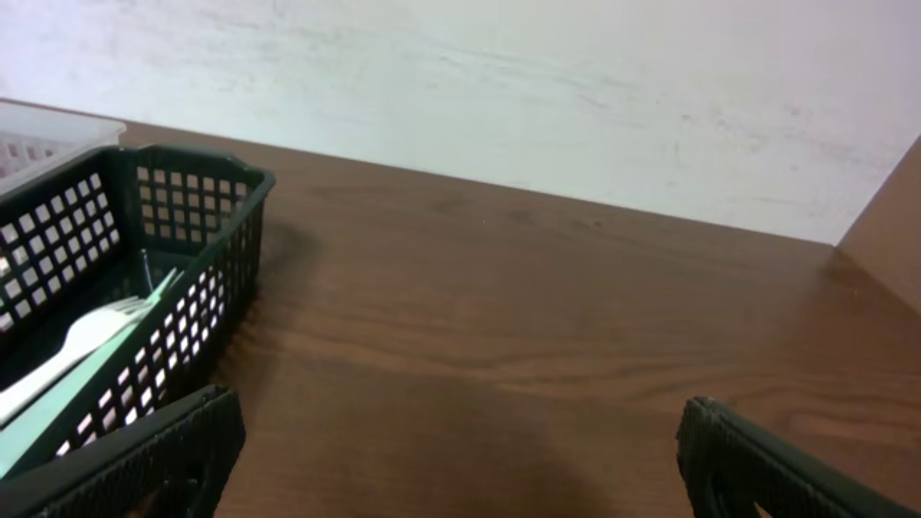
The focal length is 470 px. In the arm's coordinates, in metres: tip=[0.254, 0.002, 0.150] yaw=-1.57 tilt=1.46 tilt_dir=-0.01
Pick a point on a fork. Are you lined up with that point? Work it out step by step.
Fork: at (97, 325)
Going straight down, the gripper lands: below the picture
Gap right in the picture: about -0.207 m
Gap up in the picture: about 0.157 m
Picture right, in the arm's axes = (cos(yaw), sin(yaw)) = (cos(-1.57), sin(-1.57)) = (0.001, -1.000)
Picture up, in the arm's axes = (-sin(yaw), cos(yaw)) = (1.000, 0.001)
Move = gap right * picture right + gap up * picture up = -0.207 * (0.001, -1.000) + 0.157 * (1.000, 0.001) = (0.157, 0.207) m
Target = tip + move = (0.254, 0.002) + (0.157, 0.207) = (0.411, 0.209) m
Distance to move = sqrt(0.157^2 + 0.207^2) = 0.260 m
Lined up (within 0.02 m)? 0.260 >= 0.02, so no
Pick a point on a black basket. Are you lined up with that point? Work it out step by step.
Black basket: at (135, 213)
Going straight down, the gripper lands: below the picture
Gap right in the picture: about -0.235 m
Gap up in the picture: about 0.254 m
Picture right, in the arm's axes = (cos(yaw), sin(yaw)) = (cos(-1.57), sin(-1.57)) = (0.001, -1.000)
Picture up, in the arm's axes = (-sin(yaw), cos(yaw)) = (1.000, 0.001)
Move = gap right * picture right + gap up * picture up = -0.235 * (0.001, -1.000) + 0.254 * (1.000, 0.001) = (0.254, 0.235) m
Target = tip + move = (0.254, 0.002) + (0.254, 0.235) = (0.508, 0.237) m
Distance to move = sqrt(0.254^2 + 0.235^2) = 0.346 m
Lined up (within 0.02 m)? 0.346 >= 0.02, so no
